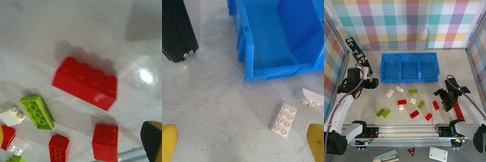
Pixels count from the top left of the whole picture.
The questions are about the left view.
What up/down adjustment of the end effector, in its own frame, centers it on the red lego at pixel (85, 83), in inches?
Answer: 0.3 in up.
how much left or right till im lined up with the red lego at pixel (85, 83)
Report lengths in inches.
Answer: 0.5 in to the right.
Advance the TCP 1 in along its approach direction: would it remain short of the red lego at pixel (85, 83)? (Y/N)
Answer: Y.
